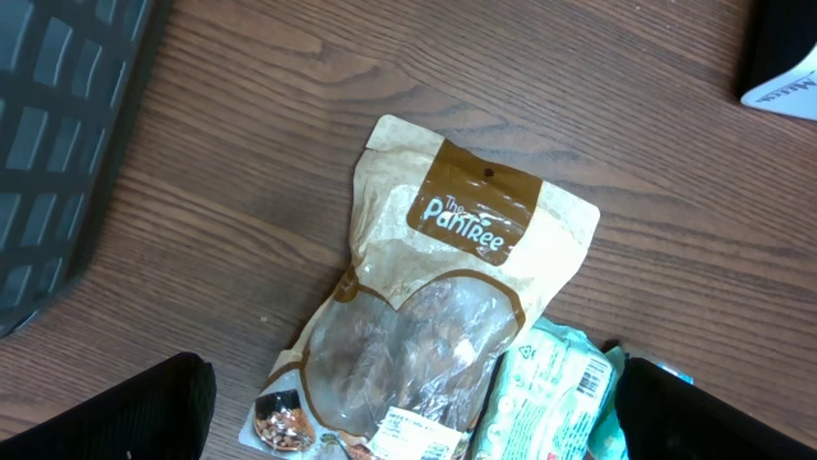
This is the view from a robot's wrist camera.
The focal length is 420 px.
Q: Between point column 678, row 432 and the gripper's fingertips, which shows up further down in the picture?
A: point column 678, row 432
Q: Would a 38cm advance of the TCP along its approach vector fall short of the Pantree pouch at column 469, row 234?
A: no
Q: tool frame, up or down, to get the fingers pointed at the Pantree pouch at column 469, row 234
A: down
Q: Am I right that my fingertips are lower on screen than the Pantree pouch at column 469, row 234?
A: yes
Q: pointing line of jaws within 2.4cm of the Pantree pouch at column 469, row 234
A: no
